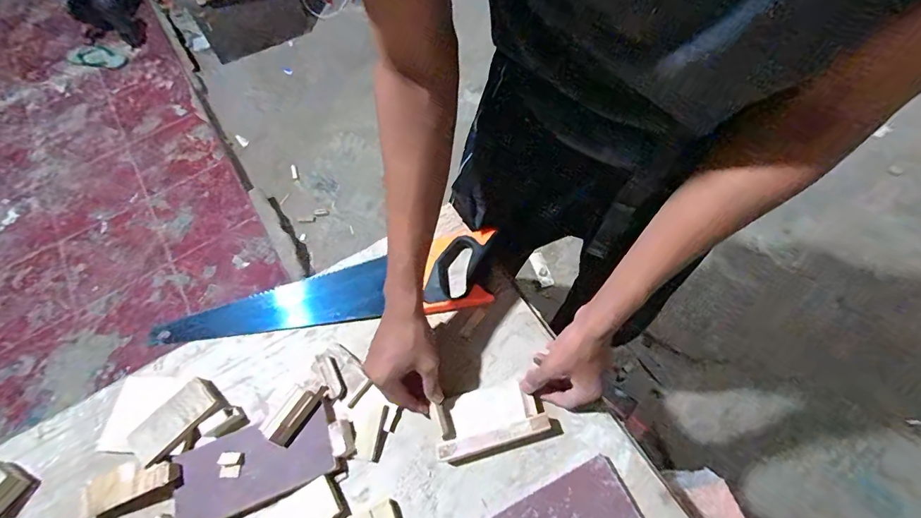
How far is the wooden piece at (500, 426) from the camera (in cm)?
51.5
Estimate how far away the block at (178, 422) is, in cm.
53.8
